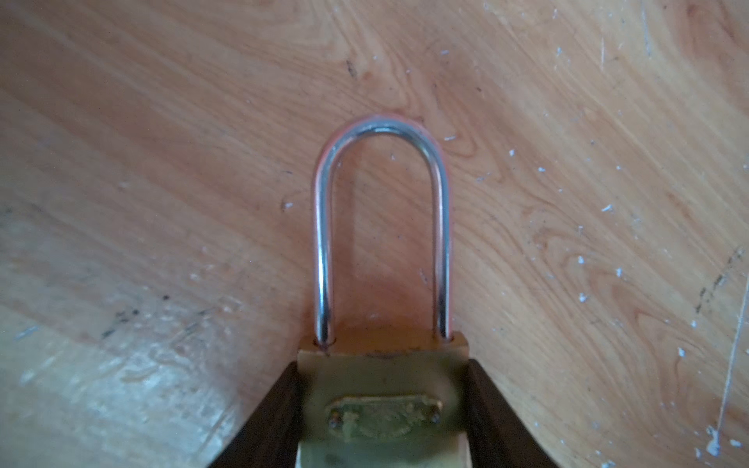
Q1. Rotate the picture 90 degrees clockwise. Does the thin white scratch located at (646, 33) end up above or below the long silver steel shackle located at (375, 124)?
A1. below

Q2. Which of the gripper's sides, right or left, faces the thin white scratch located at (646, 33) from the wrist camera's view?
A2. right

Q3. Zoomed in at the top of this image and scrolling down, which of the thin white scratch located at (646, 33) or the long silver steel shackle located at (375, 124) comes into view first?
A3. the thin white scratch

